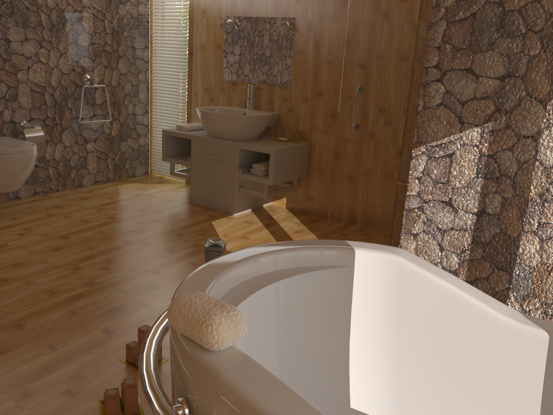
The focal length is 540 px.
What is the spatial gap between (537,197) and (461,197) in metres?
0.31

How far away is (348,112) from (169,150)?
6.12 ft

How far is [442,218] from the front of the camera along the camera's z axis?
2.52 metres

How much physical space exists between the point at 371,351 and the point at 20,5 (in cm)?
369

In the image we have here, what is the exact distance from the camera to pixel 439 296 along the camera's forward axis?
1.51 meters

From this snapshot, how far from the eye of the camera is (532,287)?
2.36 metres

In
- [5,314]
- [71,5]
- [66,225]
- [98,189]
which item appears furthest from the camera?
[98,189]

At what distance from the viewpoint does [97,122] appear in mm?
4708

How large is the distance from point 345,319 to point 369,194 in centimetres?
191

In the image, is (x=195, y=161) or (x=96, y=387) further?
(x=195, y=161)

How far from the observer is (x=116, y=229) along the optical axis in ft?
12.2

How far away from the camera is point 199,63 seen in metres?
4.77

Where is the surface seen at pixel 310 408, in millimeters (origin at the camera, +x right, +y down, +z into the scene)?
(58, 342, 918)

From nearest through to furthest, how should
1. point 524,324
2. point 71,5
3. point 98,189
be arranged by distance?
point 524,324
point 71,5
point 98,189

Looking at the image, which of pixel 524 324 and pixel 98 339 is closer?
pixel 524 324

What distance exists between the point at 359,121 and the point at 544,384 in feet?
7.03

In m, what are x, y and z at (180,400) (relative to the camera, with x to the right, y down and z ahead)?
(-0.19, 0.37, 1.04)

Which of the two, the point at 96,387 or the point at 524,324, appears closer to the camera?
the point at 524,324

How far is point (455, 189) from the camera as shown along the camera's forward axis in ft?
8.08

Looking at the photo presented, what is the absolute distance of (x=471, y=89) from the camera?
2.34 metres

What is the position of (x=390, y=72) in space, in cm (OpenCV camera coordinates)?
(69, -81, 326)

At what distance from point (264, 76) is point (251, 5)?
0.57m

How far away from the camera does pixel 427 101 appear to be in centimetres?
246
